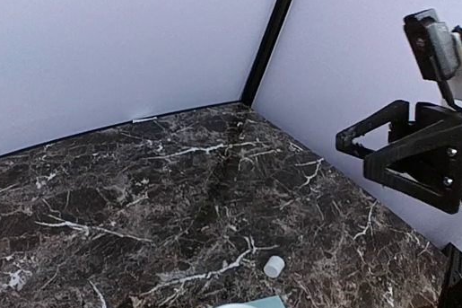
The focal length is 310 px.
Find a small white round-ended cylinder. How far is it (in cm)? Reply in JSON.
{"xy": [274, 267], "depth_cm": 42.3}
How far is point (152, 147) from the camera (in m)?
0.579
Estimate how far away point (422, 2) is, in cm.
52.8
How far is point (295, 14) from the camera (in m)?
0.759
